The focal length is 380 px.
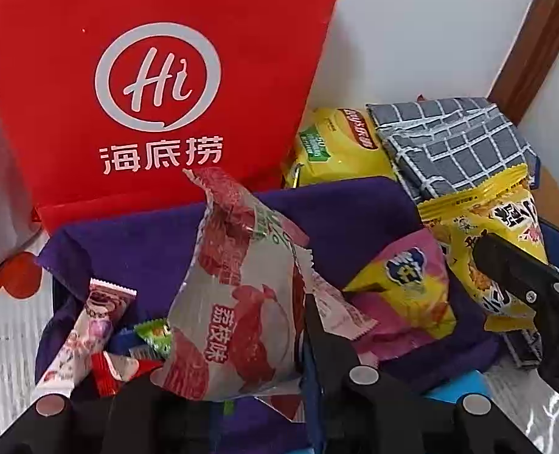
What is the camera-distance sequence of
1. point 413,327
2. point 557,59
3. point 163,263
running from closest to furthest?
point 413,327
point 163,263
point 557,59

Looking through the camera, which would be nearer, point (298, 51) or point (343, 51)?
point (298, 51)

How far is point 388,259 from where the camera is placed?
282mm

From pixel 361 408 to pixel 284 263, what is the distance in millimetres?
40

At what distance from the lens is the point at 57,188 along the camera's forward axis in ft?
0.83

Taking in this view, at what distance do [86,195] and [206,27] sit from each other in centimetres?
16.3

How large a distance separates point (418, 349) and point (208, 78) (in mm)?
264

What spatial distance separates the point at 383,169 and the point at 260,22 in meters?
0.24

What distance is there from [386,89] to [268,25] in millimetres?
294

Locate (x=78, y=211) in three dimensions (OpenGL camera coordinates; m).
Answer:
(-0.166, 0.011, -0.276)

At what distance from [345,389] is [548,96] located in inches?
25.61

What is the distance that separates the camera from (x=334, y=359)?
0.09 metres

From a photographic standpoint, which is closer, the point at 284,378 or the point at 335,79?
the point at 284,378

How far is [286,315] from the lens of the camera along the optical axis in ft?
0.29

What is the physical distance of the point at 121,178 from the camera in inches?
10.65

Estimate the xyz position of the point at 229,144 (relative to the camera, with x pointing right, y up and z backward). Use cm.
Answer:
(-3.9, 6.3, -28.3)

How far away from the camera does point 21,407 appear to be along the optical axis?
20.0cm

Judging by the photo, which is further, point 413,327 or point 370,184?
point 370,184

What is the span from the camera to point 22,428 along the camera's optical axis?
0.05 meters

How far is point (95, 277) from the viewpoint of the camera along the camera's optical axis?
0.28m

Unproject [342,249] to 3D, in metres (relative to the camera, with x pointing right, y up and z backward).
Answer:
(0.058, -0.021, -0.344)

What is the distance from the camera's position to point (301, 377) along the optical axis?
0.10 metres

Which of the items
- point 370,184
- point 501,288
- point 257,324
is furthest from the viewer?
point 370,184
